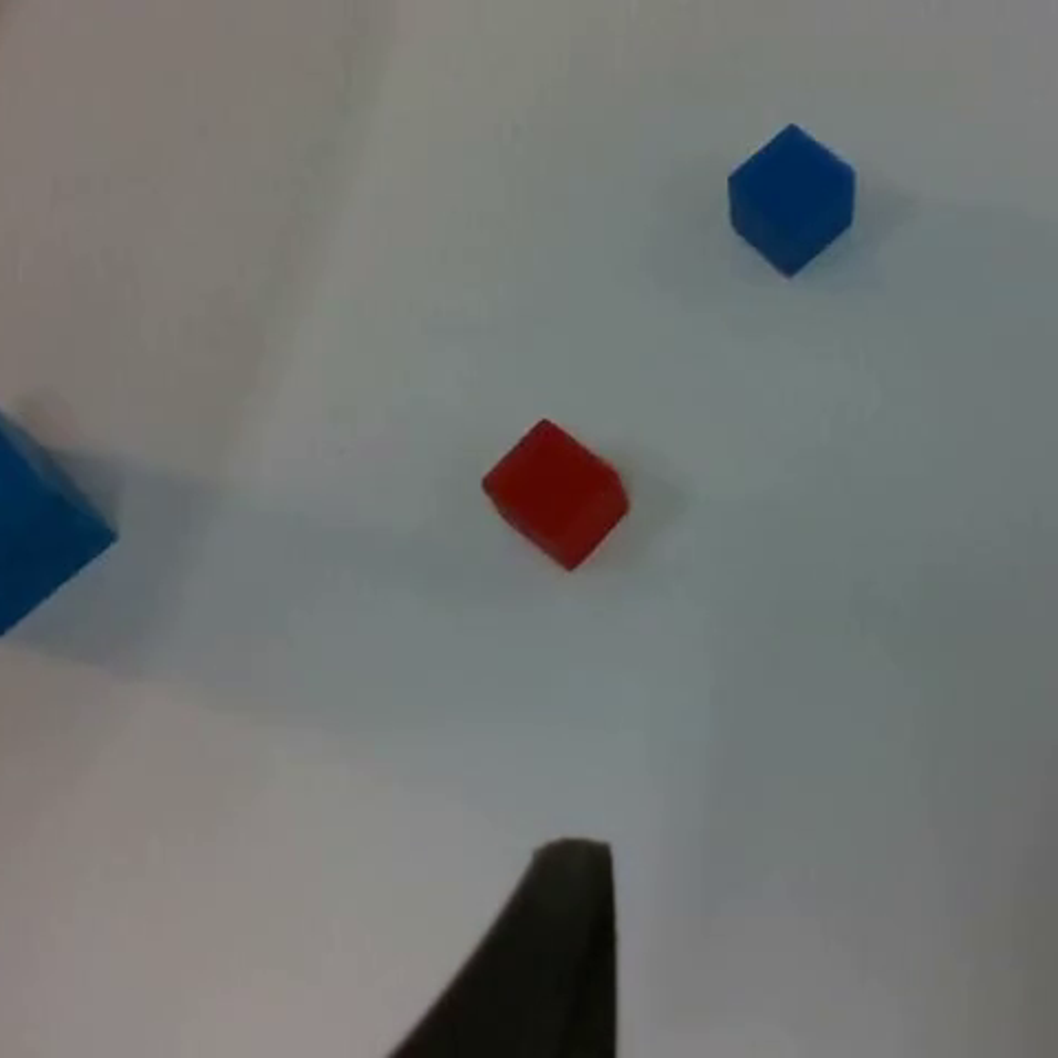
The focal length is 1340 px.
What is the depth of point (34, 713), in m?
0.410
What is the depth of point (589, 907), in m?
0.101
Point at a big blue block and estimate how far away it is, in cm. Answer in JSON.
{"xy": [36, 530], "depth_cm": 39.7}
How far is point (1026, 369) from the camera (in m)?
0.419
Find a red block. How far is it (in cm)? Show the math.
Pixel: (558, 494)
Endpoints: (513, 453), (605, 535)
Size in pixels = √((605 − 513)² + (535 − 453)²) = 123 px
Physical size ≈ 3.7 cm
Distance from the camera = focal length × physical size ÷ size in pixels = 1340 × 3.7 ÷ 123 = 40.3 cm
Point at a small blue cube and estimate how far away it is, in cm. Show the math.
Pixel: (794, 192)
Endpoints: (749, 242), (835, 156)
Size in pixels = √((835 − 749)² + (242 − 156)²) = 122 px
Physical size ≈ 3.8 cm
Distance from the camera = focal length × physical size ÷ size in pixels = 1340 × 3.8 ÷ 122 = 41.7 cm
